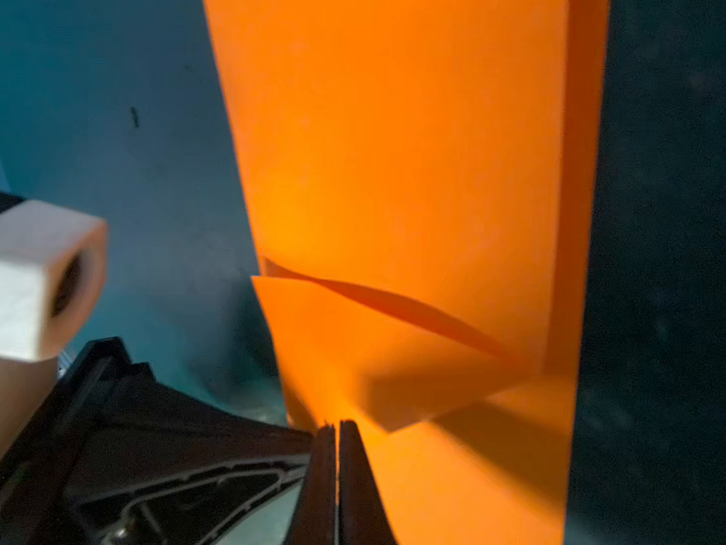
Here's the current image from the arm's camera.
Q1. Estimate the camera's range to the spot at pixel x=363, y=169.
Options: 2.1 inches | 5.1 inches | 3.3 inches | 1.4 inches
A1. 3.3 inches

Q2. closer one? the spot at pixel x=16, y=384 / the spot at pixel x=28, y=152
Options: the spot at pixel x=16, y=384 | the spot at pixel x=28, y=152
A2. the spot at pixel x=16, y=384

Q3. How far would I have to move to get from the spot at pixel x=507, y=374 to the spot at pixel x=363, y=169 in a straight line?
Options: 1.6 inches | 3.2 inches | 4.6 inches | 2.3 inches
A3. 2.3 inches

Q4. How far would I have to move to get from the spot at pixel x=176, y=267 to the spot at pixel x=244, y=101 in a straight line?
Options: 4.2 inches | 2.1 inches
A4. 4.2 inches

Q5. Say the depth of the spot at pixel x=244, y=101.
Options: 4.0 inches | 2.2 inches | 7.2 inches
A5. 4.0 inches

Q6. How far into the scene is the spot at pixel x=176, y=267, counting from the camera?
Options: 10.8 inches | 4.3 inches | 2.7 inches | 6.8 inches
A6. 6.8 inches

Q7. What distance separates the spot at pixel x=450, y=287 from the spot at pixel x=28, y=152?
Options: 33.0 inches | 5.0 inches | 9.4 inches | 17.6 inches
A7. 17.6 inches

